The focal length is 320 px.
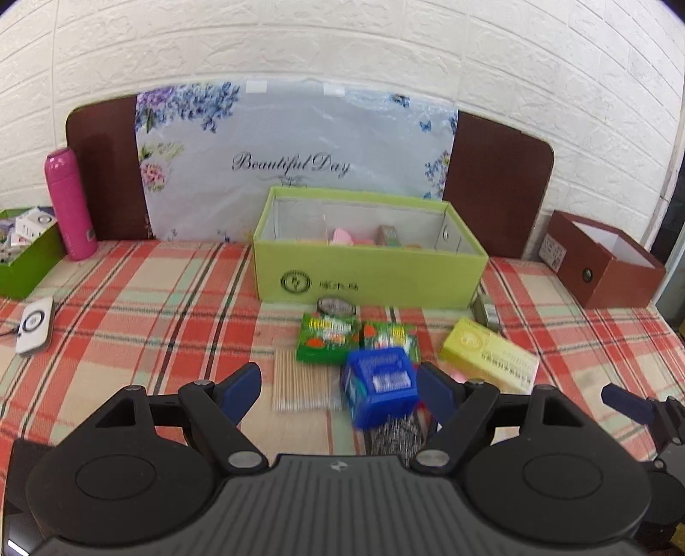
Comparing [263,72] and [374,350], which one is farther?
[263,72]

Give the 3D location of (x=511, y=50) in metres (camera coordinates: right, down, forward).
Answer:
(0.276, -0.382, 0.341)

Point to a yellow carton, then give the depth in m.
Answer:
(488, 355), 0.328 m

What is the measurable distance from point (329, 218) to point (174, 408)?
1.384 feet

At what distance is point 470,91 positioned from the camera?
0.392 m

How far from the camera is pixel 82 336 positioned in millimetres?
292

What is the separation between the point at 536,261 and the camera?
0.580m

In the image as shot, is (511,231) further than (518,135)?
Yes

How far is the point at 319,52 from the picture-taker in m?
0.353

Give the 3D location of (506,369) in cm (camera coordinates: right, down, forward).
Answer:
(18.8, 8.9, 31.2)

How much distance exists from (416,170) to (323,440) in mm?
389

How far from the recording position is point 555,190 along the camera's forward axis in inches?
19.52

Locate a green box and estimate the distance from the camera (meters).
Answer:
(368,274), 0.362 meters

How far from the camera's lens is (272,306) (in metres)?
0.378

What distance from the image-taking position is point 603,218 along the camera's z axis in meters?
0.536

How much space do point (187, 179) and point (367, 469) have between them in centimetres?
48.2

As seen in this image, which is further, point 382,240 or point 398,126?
point 382,240

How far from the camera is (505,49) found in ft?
1.121

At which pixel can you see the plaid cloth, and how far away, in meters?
[150,308], 0.349 meters

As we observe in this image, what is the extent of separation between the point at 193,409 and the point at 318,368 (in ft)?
0.782

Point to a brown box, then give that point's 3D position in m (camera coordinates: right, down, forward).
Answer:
(604, 265), at (0.437, -0.039, 0.385)

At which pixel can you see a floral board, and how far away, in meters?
[296,158], 0.426 meters

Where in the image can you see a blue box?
(379, 387)
